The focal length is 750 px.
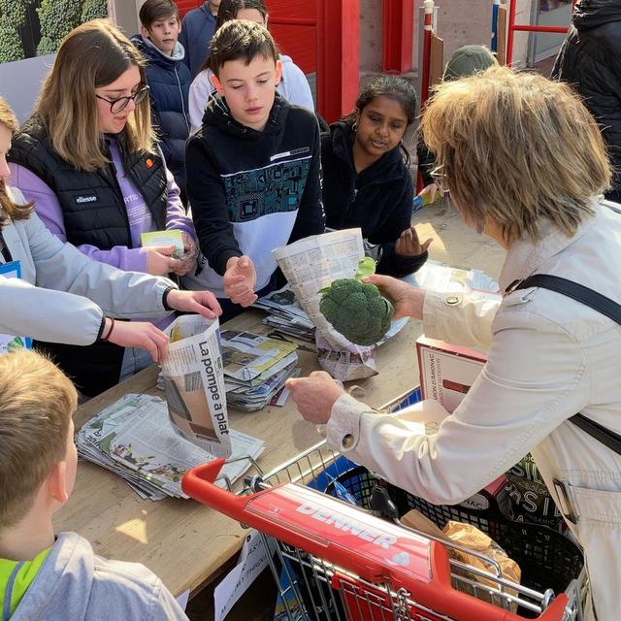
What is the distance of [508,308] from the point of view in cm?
126

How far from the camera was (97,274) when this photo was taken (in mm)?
2160

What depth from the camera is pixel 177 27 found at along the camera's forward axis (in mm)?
4414

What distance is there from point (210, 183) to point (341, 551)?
151cm

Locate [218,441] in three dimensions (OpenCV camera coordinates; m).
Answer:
(-0.22, 0.31, 1.78)

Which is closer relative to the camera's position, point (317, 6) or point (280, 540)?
point (280, 540)

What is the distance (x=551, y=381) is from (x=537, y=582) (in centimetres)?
59

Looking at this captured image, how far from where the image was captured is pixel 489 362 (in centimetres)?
129

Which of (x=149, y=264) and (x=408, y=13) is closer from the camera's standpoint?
(x=149, y=264)

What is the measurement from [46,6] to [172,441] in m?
3.62

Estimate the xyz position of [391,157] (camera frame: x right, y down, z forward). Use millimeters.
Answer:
(310, -584, 2863)

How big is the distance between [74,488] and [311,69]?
5.95 m

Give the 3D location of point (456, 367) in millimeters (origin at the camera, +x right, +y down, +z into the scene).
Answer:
(341, 133, 1751)

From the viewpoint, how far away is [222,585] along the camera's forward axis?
1396mm

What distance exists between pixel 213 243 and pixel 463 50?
2.57m

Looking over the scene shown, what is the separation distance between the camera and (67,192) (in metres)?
2.24

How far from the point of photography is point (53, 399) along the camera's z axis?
45.5 inches

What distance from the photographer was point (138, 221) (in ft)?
7.88

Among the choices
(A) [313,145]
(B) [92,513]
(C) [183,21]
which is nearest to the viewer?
(B) [92,513]

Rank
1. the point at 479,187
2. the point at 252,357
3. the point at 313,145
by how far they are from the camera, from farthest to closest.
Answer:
the point at 313,145 → the point at 252,357 → the point at 479,187

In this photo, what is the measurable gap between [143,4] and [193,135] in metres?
2.57

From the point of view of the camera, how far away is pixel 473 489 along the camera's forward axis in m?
1.33
